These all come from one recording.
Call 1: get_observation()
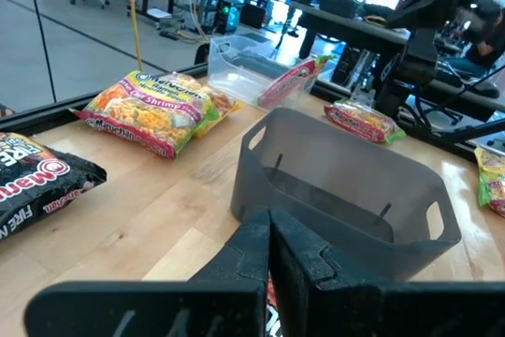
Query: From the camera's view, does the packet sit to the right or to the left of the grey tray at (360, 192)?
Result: Left
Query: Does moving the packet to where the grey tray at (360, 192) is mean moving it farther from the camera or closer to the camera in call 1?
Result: Farther
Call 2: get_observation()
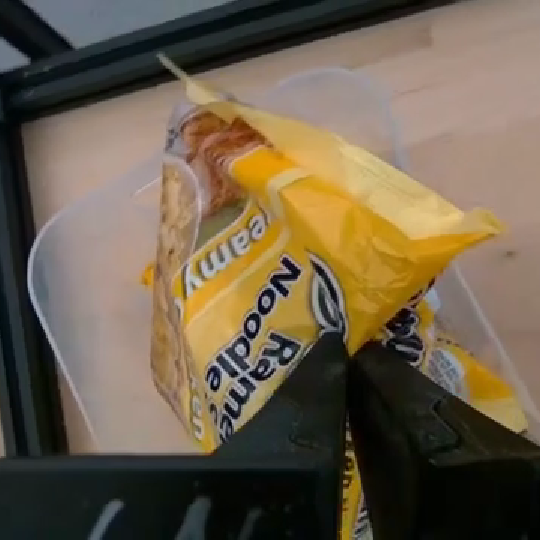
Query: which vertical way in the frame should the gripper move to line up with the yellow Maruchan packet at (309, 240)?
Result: Up
